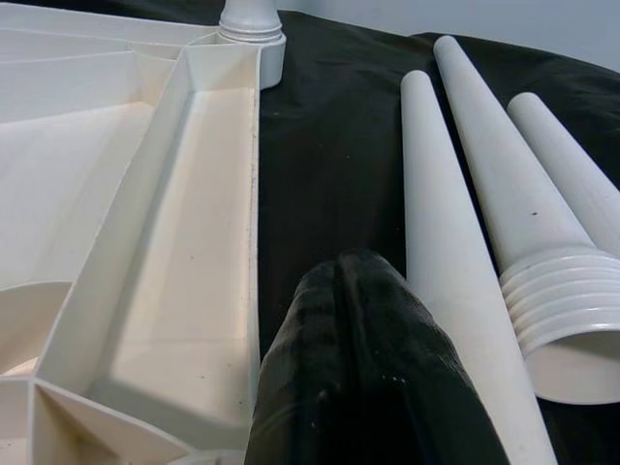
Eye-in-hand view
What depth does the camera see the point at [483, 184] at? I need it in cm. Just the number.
21.6
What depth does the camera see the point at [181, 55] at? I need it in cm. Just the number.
26.0
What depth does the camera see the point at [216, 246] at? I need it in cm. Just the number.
17.1
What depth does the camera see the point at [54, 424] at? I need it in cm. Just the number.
9.2
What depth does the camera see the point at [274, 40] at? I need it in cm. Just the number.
29.3
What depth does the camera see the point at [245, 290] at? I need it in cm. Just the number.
15.3
